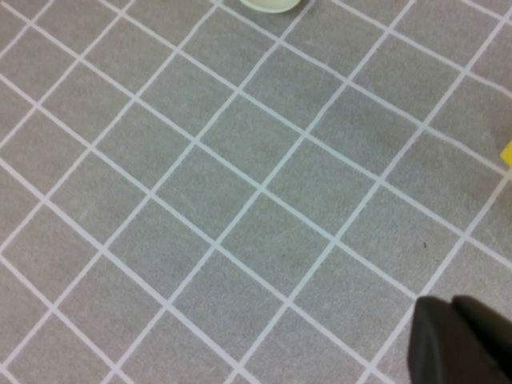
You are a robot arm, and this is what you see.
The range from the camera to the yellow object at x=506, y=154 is 240 mm.
